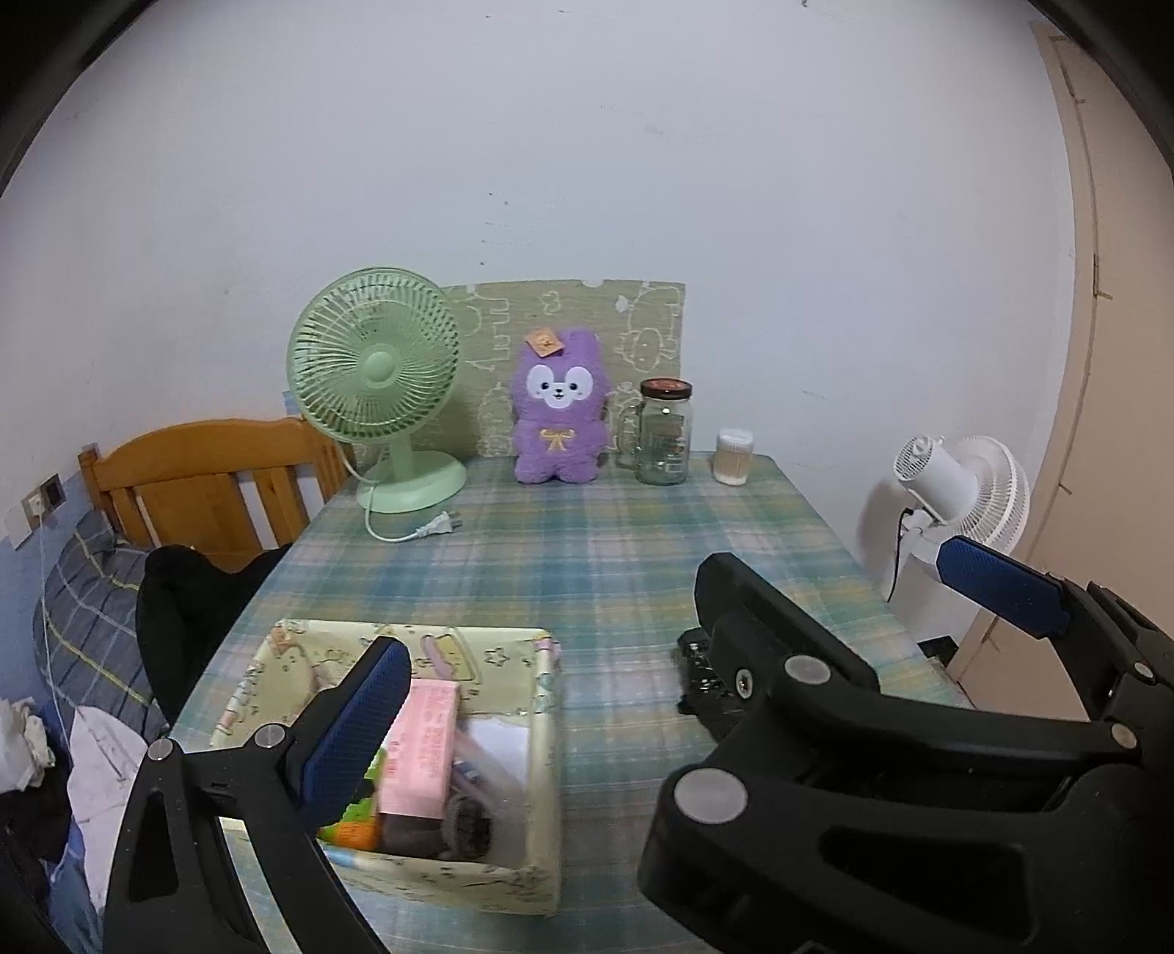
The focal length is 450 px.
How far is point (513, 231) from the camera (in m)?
0.561
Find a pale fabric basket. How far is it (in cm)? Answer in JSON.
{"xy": [547, 733], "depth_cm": 20.3}
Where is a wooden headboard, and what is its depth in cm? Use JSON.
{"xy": [213, 476], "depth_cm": 68.0}
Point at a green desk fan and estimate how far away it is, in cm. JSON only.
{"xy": [378, 382], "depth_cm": 45.2}
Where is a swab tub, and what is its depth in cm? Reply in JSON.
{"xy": [734, 457], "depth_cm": 62.6}
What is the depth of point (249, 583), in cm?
73.6
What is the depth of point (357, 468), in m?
0.714
